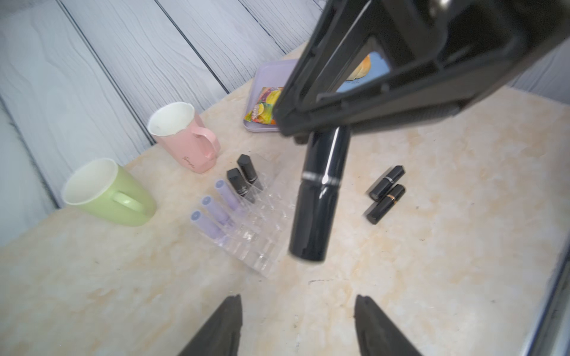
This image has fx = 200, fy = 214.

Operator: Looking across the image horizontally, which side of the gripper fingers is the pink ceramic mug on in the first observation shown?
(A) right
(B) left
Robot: (B) left
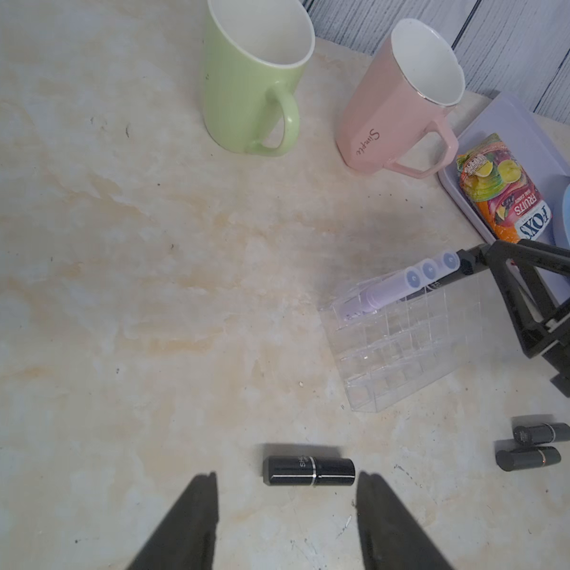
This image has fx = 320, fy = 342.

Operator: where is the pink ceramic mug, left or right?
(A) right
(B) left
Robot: (A) right
